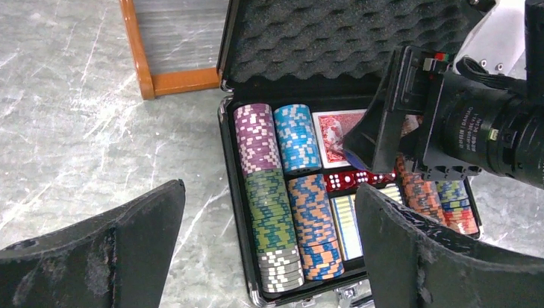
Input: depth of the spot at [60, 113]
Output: 308 millimeters
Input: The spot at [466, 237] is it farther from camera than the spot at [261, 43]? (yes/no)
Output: no
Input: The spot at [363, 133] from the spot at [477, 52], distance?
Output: 107 millimeters
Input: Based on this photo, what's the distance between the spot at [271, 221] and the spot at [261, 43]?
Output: 162 millimeters
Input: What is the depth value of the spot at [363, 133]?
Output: 289 millimeters
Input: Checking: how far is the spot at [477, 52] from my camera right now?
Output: 231 millimeters
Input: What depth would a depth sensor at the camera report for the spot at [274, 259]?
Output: 292 millimeters
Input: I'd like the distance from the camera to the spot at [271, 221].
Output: 298 millimeters
